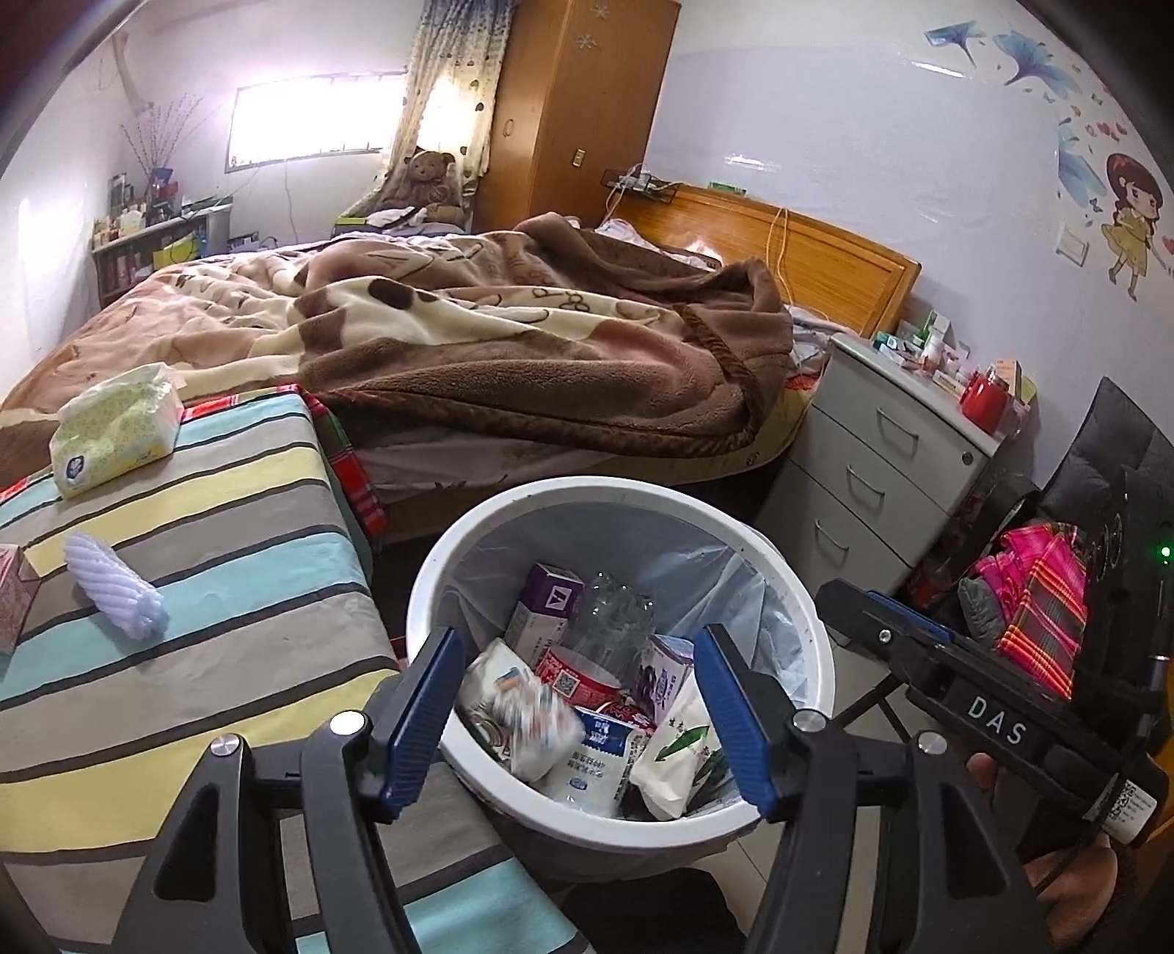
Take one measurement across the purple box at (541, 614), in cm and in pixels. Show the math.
Actual size ≈ 3.9 cm
Edge pixels: (516, 602), (565, 627)
Size in the image = √((565 - 516)² + (627 - 602)²) = 55 px
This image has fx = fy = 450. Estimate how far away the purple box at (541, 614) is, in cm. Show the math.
Depth = focal length × actual size / size in the image = 450 × 3.9 / 55 = 31.9 cm
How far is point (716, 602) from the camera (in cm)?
31.2
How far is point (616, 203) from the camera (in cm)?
159.2
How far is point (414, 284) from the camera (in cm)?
73.4
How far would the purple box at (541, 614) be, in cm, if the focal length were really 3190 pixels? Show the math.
Depth = focal length × actual size / size in the image = 3190 × 3.9 / 55 = 226.2 cm
